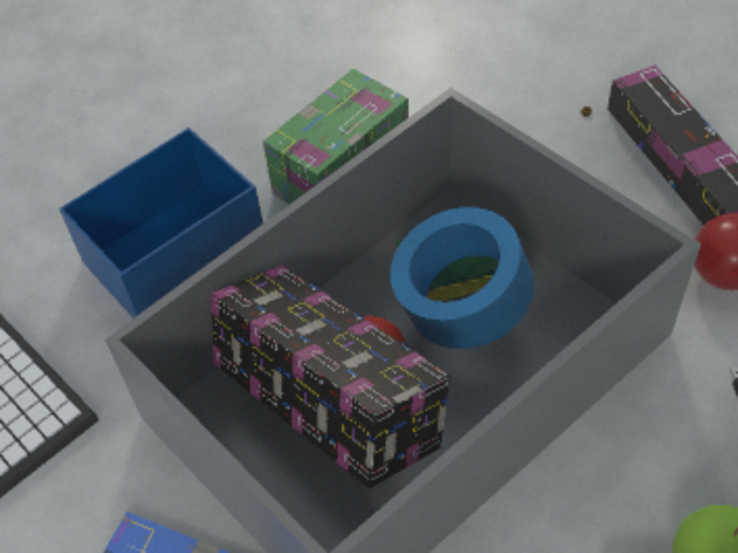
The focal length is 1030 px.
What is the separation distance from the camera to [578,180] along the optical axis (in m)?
0.862

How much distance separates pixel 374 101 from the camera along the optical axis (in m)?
0.997

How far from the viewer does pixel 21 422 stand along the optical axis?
2.830 ft

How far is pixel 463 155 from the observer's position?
967 millimetres

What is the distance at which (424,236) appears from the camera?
87.7cm

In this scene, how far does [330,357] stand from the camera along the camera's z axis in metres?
0.751

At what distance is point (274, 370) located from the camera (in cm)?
78.2

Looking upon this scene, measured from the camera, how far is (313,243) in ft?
2.964

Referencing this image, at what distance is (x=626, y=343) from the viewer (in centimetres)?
82.7
